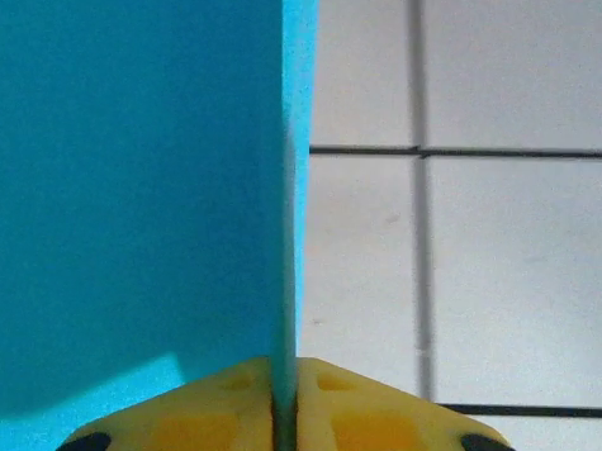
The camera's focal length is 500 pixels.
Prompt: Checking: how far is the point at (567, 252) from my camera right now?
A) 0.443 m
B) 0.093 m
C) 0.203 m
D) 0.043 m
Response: C) 0.203 m

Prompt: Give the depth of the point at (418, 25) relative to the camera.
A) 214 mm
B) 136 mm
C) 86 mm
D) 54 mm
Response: A) 214 mm

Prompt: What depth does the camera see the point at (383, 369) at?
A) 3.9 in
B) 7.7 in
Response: B) 7.7 in

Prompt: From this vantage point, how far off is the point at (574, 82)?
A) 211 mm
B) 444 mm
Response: A) 211 mm

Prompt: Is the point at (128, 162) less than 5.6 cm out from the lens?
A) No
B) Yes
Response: A) No

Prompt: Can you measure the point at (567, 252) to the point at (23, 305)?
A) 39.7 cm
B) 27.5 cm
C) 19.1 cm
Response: C) 19.1 cm

